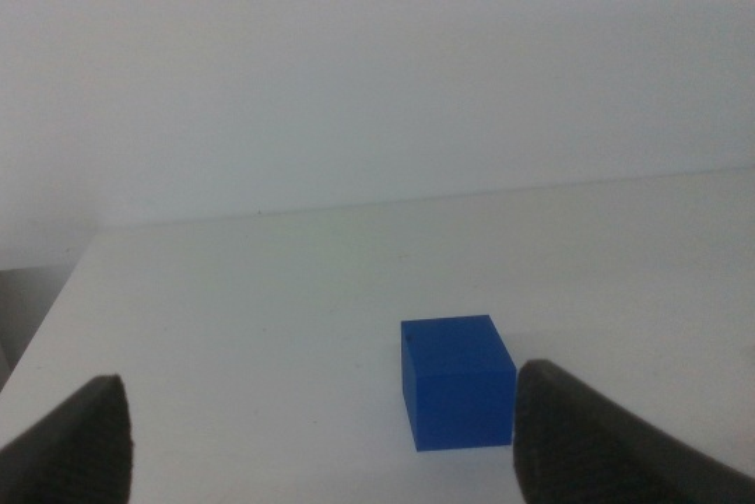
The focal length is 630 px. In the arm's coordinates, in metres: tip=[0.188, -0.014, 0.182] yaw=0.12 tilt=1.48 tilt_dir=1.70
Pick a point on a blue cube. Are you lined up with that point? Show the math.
Blue cube: at (457, 368)
Going straight down, the gripper lands: below the picture
Offset right in the picture ≈ 0.064 m
Offset up in the picture ≈ 0.174 m
Picture right, in the arm's axes = (cos(yaw), sin(yaw)) = (cos(0.12), sin(0.12)) = (0.993, 0.120)
Picture up, in the arm's axes = (-sin(yaw), cos(yaw)) = (-0.120, 0.993)
Move = offset right × picture right + offset up × picture up = 0.064 × (0.993, 0.120) + 0.174 × (-0.120, 0.993) = (0.043, 0.180) m
New position = tip + move = (0.188, -0.014) + (0.043, 0.180) = (0.231, 0.166) m
Length of the move = √(0.043² + 0.180²) = 0.185 m
Lined up (within 0.02 m)? 0.185 ≥ 0.02, so no
